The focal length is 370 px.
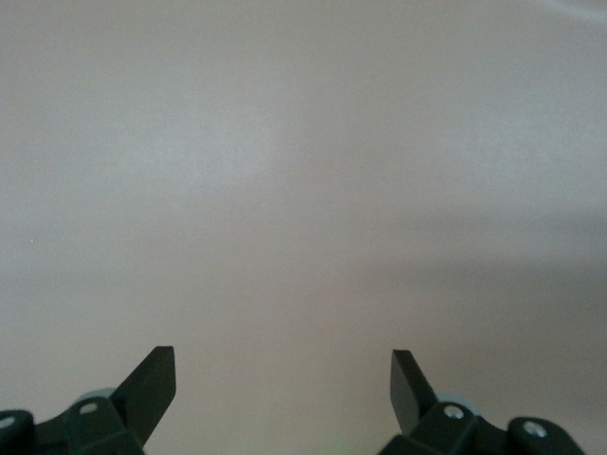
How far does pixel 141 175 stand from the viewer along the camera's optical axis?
2.087 feet

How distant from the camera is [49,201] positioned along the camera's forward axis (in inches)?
25.56

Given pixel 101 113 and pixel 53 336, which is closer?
pixel 101 113

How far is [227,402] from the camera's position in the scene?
2.237 feet

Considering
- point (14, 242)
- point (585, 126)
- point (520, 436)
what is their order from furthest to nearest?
point (14, 242)
point (585, 126)
point (520, 436)

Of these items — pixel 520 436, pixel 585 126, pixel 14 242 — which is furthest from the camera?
pixel 14 242

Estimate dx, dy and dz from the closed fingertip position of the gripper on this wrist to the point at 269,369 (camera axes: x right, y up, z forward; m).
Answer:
(-0.057, -0.189, 0.505)

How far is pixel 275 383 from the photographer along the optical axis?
0.672m

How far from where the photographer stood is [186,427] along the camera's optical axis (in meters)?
0.693

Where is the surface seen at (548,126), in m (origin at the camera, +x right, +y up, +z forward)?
(0.395, 0.171, 0.594)

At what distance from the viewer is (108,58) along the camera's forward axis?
614 mm

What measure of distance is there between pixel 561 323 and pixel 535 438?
672mm

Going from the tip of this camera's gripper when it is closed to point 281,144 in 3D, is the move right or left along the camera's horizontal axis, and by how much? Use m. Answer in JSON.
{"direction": "left", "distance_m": 0.032}

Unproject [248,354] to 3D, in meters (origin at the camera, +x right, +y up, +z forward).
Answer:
(-0.105, -0.225, 0.668)

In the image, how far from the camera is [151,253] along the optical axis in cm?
65.3

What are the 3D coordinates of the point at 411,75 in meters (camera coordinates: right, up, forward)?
(0.170, 0.254, 0.595)

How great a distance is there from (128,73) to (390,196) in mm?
488

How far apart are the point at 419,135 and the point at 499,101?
137 mm

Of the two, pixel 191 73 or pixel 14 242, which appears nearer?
pixel 191 73

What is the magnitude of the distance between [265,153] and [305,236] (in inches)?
6.21

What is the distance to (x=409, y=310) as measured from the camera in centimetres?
64.3

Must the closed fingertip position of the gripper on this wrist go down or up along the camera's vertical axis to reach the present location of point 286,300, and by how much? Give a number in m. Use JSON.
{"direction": "down", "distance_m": 0.061}

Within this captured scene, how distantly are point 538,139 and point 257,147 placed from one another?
0.463m

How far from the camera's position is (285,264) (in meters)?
0.644

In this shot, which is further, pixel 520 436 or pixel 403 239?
pixel 403 239

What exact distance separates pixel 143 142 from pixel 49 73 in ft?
0.645

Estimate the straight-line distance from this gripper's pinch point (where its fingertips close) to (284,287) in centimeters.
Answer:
48.7
